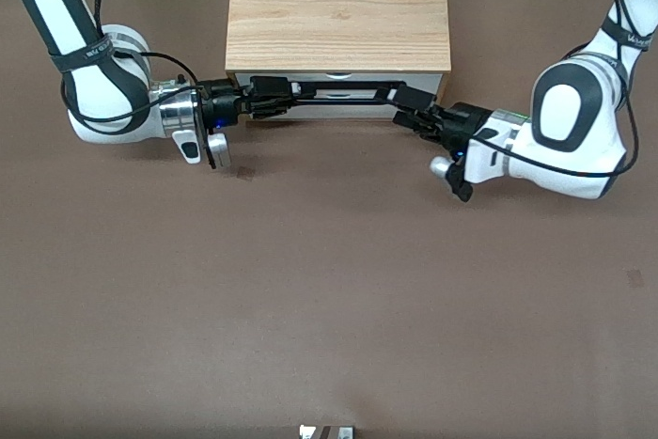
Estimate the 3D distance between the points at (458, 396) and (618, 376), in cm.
26.4
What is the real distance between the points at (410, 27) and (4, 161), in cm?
76.7
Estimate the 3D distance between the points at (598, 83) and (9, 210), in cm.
97.7
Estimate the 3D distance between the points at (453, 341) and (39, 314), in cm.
69.4
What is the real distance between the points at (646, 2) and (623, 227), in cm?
45.4
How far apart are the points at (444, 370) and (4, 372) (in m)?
0.72
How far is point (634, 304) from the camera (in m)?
1.03
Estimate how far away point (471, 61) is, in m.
1.18
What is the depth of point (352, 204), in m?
1.09
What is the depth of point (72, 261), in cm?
105.9
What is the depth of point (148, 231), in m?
1.08
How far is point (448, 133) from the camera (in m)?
0.87
